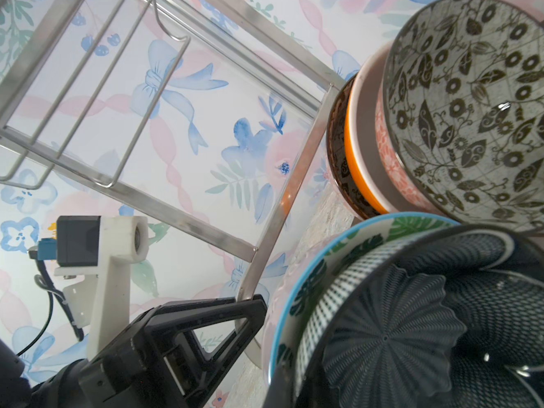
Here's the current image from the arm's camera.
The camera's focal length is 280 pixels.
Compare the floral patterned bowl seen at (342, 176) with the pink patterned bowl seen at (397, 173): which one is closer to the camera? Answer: The pink patterned bowl.
